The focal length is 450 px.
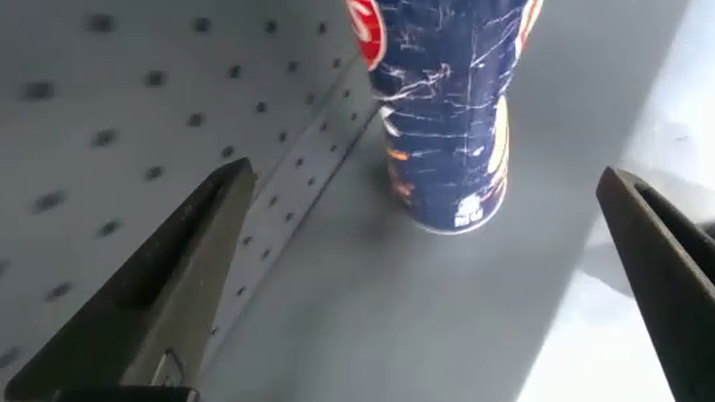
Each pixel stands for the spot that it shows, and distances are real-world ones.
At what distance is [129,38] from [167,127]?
34mm

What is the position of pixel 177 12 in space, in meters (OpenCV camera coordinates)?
(-0.057, -0.060, 0.147)

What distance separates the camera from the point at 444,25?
11.7 cm

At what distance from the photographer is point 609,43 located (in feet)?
0.963

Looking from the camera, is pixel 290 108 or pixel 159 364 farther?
pixel 290 108

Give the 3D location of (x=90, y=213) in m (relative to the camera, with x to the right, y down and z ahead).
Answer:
(-0.087, 0.004, 0.152)

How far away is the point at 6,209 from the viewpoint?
0.129 meters

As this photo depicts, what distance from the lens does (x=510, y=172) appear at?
0.262 metres

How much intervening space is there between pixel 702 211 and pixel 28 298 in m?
0.311

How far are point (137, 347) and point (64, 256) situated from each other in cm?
9.7

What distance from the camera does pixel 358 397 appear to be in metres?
0.225

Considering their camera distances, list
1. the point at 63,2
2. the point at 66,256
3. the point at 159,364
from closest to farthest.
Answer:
the point at 159,364
the point at 63,2
the point at 66,256

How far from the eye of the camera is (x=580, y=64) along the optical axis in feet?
0.947

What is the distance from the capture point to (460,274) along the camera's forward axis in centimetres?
24.2

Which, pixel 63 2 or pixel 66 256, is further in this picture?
pixel 66 256

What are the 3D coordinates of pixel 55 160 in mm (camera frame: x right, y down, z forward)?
(-87, -12, 134)

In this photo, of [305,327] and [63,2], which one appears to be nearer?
[63,2]

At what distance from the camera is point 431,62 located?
0.131 m

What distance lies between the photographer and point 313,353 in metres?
0.238

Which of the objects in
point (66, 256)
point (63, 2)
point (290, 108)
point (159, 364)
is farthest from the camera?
point (290, 108)

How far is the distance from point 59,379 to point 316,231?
0.201 m

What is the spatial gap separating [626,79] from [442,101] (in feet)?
0.668

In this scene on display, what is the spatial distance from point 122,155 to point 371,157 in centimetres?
15.8
